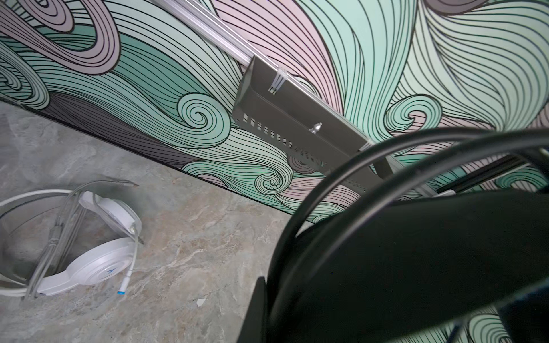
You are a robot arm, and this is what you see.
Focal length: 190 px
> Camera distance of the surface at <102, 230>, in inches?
16.3 in
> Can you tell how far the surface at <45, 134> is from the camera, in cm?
44.4 cm
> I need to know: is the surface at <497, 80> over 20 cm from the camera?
yes
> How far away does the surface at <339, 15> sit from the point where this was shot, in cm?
34.0 cm
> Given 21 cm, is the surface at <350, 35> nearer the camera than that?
no
